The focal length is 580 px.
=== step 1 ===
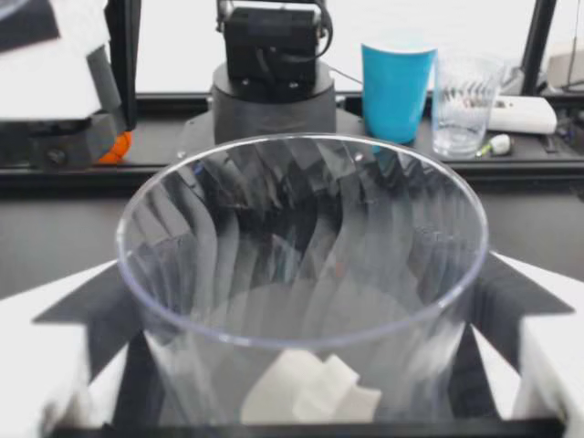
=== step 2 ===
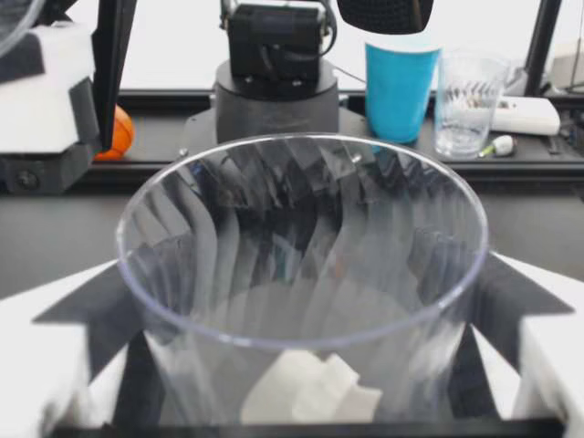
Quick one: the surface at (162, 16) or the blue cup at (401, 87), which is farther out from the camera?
The surface at (162, 16).
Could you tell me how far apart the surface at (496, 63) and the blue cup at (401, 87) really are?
100 millimetres.
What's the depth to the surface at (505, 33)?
762 millimetres.
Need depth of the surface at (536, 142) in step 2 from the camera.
674 millimetres.
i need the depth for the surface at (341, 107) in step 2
691 millimetres.
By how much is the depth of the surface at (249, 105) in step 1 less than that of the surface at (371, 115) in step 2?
111 millimetres.
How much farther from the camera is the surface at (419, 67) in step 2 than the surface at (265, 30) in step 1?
99 millimetres.
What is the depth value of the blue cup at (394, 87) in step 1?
613 millimetres.
